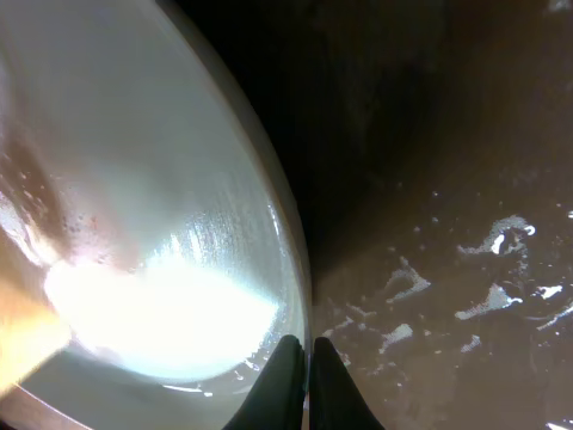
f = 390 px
Is the surface at 424,375 more remote from the camera than the tray at pixel 523,240?
A) Yes B) No
A)
Estimate the camera's range to the surface at 431,140.
A) 127 millimetres B) 73 millimetres
B)
200 millimetres — is the surface at 447,186 closer than that to the camera?
A) Yes B) No
A)
Given the surface at 444,35 and the surface at 229,195, return the one farther from the camera.
A) the surface at 229,195 B) the surface at 444,35
A)
